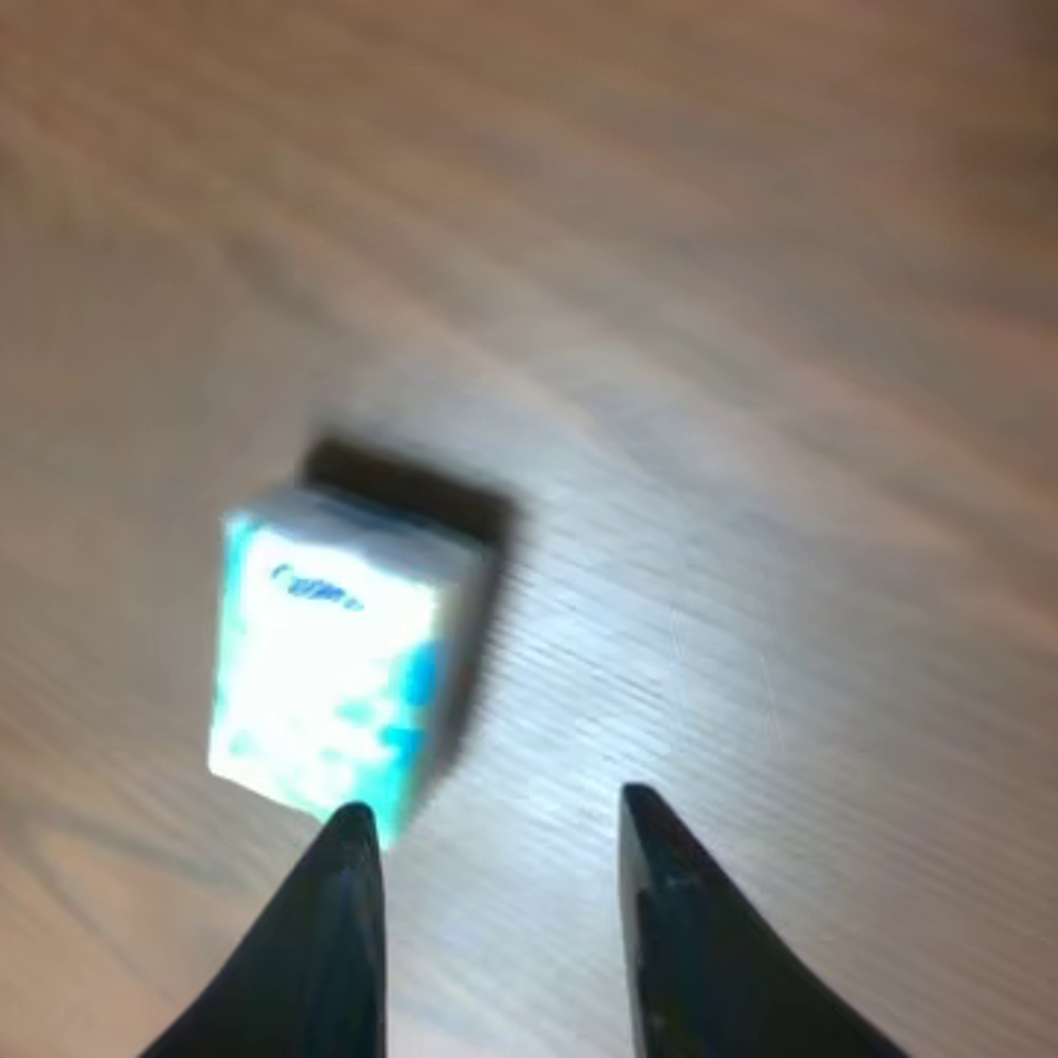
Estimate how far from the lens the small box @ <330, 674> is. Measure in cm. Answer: 20.6 cm
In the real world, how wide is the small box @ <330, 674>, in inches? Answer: 2.2 in
